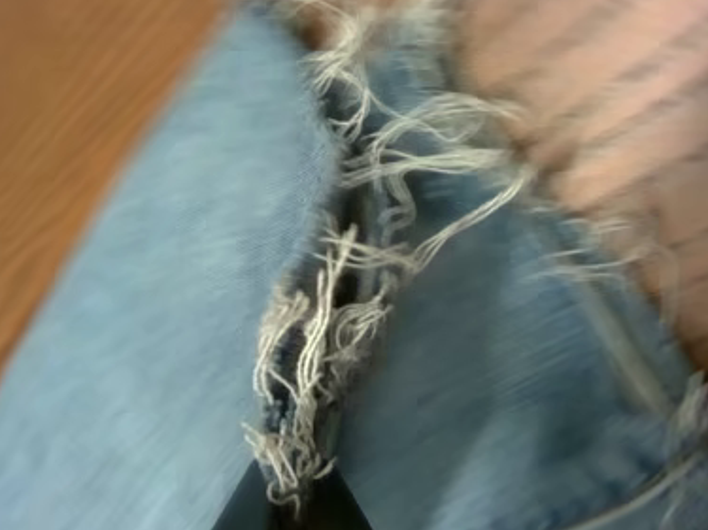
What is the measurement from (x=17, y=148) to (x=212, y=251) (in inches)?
4.05

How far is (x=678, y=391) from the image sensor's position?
0.402 ft

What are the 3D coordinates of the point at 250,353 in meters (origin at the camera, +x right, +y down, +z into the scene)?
(-0.031, 0.026, 0.177)

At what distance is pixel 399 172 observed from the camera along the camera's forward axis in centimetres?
13.9

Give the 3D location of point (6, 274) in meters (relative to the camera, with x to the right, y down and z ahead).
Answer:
(-0.147, 0.004, 0.244)

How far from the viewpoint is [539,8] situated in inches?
4.66

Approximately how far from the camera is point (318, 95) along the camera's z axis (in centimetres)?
14.5

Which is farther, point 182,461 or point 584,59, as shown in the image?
point 182,461

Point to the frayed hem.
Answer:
[335, 308]

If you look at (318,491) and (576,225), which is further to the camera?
(576,225)

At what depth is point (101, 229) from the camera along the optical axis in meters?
0.20

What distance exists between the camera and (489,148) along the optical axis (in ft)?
0.42

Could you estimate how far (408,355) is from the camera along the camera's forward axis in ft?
0.50

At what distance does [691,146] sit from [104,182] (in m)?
0.16

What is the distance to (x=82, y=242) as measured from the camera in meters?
0.21

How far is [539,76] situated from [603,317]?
0.160 feet

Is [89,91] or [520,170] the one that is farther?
[89,91]

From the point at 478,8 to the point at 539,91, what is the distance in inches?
0.80
